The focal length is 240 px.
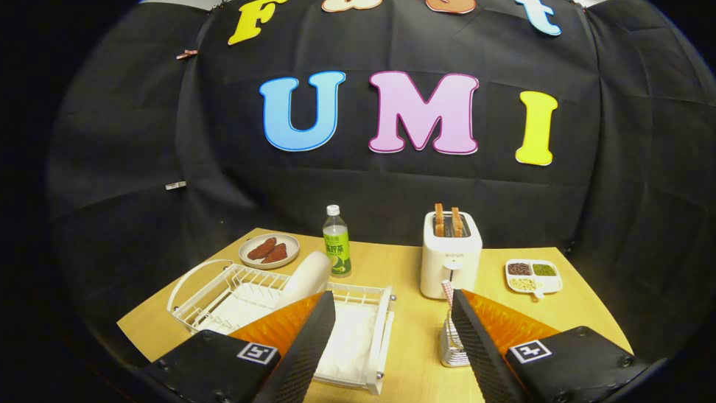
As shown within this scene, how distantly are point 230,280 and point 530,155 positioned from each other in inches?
40.98

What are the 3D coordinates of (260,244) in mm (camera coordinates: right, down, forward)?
(-338, 168, 768)

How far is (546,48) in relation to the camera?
1.637 feet

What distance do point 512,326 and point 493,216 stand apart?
2.639 feet

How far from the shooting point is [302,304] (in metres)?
0.128

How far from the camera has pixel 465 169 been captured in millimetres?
738

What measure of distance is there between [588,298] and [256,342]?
676 millimetres

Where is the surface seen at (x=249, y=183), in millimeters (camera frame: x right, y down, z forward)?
(-449, -79, 918)

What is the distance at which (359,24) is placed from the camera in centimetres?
62.9

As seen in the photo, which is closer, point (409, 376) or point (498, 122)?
point (409, 376)

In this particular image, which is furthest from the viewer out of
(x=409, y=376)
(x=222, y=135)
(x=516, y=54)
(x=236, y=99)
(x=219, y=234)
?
(x=219, y=234)

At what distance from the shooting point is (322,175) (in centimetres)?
84.3

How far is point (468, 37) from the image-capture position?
0.572 m

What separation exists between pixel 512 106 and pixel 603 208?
58.9 cm

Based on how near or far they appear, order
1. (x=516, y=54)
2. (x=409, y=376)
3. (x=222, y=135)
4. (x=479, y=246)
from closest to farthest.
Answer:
(x=409, y=376)
(x=479, y=246)
(x=516, y=54)
(x=222, y=135)

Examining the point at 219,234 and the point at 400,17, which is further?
the point at 219,234

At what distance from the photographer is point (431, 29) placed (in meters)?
0.591

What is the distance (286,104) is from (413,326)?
849mm

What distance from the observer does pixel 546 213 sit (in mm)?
719

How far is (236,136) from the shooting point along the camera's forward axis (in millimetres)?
857

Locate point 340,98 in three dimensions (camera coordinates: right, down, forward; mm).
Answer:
(-69, -390, 736)

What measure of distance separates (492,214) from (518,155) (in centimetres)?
26.5

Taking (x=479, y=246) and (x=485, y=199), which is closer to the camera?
(x=479, y=246)
